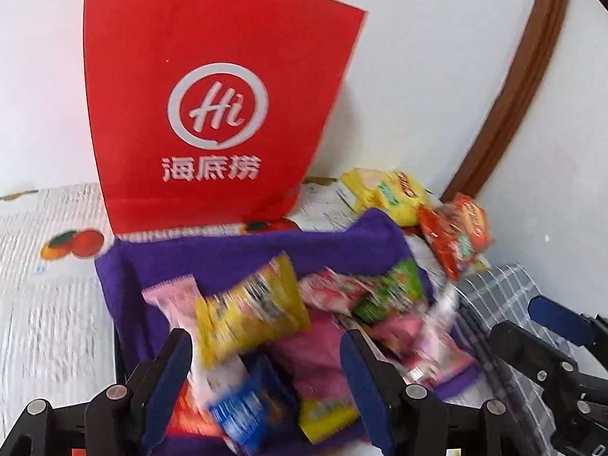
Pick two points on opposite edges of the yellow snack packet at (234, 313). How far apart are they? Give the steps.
True size ≈ 8.1 cm
Edge pixels: (198, 328), (297, 289)
Size in pixels = √((297 − 198)² + (328 − 289)²) = 106 px
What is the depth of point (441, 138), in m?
0.470
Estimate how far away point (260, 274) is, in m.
0.203
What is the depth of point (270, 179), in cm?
30.4
